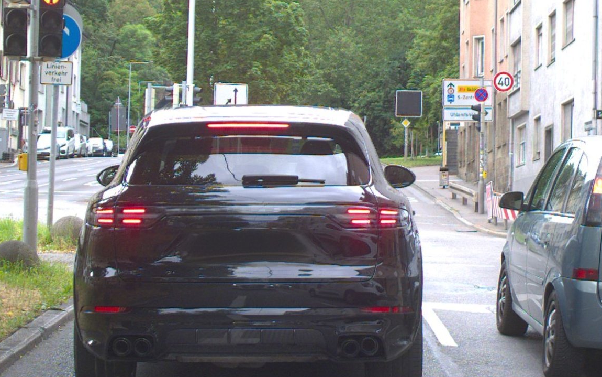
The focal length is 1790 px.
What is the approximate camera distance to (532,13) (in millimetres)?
56884

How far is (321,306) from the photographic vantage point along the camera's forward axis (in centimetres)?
989

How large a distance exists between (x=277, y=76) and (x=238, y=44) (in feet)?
40.2

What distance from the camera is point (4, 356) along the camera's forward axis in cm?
1160

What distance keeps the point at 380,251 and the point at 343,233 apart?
0.24m

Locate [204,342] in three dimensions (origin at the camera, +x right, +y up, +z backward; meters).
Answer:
(-0.51, -0.81, -9.52)

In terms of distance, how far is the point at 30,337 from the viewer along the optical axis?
12573 millimetres

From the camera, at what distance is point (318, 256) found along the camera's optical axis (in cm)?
953

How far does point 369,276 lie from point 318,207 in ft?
1.80

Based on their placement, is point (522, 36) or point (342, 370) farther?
point (522, 36)

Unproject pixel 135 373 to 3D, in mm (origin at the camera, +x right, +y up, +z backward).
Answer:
(-909, -1005, -9861)

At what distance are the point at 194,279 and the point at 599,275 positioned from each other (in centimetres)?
273

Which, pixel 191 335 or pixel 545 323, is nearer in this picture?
pixel 191 335

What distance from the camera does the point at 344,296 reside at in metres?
9.50

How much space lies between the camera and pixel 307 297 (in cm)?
943

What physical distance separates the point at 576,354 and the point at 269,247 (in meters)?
2.50

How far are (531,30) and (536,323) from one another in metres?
44.1

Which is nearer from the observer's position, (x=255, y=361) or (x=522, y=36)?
(x=255, y=361)

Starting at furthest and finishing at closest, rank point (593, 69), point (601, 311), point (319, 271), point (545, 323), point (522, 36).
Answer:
1. point (522, 36)
2. point (593, 69)
3. point (545, 323)
4. point (601, 311)
5. point (319, 271)

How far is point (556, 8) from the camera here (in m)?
52.3

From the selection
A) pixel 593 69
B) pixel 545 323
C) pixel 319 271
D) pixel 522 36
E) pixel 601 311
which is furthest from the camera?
pixel 522 36

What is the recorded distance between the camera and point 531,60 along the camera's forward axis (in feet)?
192

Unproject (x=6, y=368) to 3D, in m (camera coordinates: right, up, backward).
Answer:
(-1.79, -1.09, -10.98)
